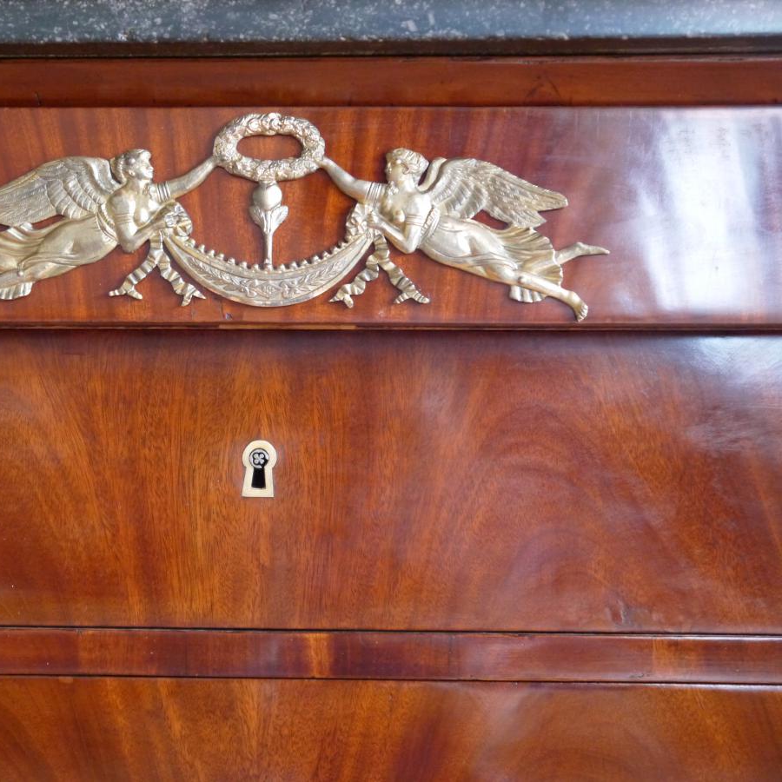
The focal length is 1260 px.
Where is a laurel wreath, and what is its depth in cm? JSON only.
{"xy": [269, 129], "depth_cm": 76.0}
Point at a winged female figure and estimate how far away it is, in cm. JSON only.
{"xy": [455, 228], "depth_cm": 76.4}
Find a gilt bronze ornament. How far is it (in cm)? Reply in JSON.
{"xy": [168, 228], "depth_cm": 76.5}
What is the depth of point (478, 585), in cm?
79.5
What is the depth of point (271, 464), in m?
0.799
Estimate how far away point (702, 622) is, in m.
0.790
